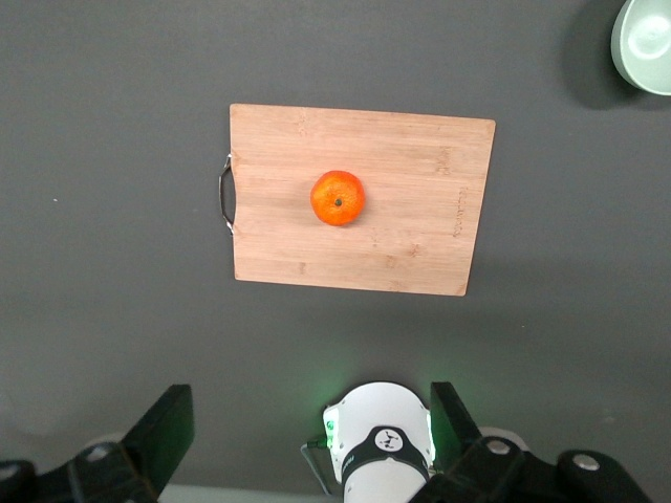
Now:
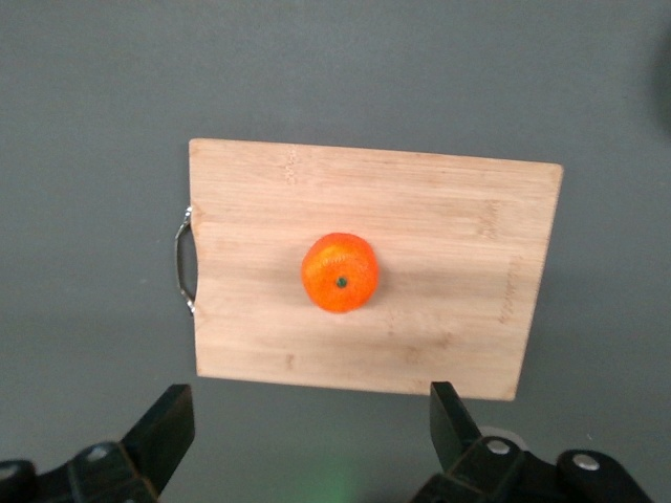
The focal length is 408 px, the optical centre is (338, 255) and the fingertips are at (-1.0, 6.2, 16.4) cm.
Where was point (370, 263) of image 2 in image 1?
[359, 191]
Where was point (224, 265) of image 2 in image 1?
[255, 196]
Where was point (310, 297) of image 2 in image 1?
[316, 214]
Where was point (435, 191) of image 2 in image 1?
[405, 140]
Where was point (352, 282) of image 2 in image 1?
[346, 202]
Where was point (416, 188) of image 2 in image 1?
[392, 138]
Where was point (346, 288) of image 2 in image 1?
[341, 206]
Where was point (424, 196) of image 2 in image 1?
[397, 144]
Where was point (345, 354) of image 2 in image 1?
[342, 262]
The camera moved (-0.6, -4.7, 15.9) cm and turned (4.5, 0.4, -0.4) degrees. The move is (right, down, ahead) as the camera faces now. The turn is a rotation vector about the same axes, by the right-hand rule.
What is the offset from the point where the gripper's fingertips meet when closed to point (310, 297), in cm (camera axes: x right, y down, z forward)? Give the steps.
Same point in image 1: (316, 214)
Lens distortion: small
Corrected for the turn = (316, 214) rotated by (-4.5, -0.4, 0.4) degrees = (313, 246)
Disparity in y = 246 - 297 = -51 px
Pixels from centre = 246 - 255 = -9 px
Depth = (focal length * move down - pixels from centre * move ahead) / disparity = (408 * (-4.7) - (-9) * 15.9) / (-51) = (-1917.6 - (-143.1)) / (-51) = -1774.5 / (-51) = 34.8 cm
Right of the camera = (x - centre x) * depth / focal length = (310 - 338) * 34.8 / 408 = -2.4 cm
Down from the camera = (y - centre y) * depth / focal length = (297 - 255) * 34.8 / 408 = 3.6 cm
Offset = (right, down, depth) - fingertips = (-2.4, 3.6, 34.8) - (-1.0, 6.2, 16.4) = (-1.4, -2.6, 18.4) cm
Would closing now pinch that exact spot? no
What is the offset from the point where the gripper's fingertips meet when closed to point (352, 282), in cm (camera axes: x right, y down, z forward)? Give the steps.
Same point in image 1: (346, 202)
Lens distortion: small
Corrected for the turn = (346, 202) rotated by (-4.5, -0.4, 0.4) degrees = (343, 234)
Disparity in y = 234 - 282 = -48 px
Pixels from centre = 234 - 255 = -21 px
Depth = (focal length * move down - pixels from centre * move ahead) / disparity = (408 * (-4.7) - (-21) * 15.9) / (-48) = (-1917.6 - (-333.9)) / (-48) = -1583.7 / (-48) = 33.0 cm
Right of the camera = (x - centre x) * depth / focal length = (352 - 338) * 33.0 / 408 = 1.1 cm
Down from the camera = (y - centre y) * depth / focal length = (282 - 255) * 33.0 / 408 = 2.2 cm
Offset = (right, down, depth) - fingertips = (1.1, 2.2, 33.0) - (-1.0, 6.2, 16.4) = (2.1, -4.0, 16.6) cm
Would closing now pinch that exact spot? no
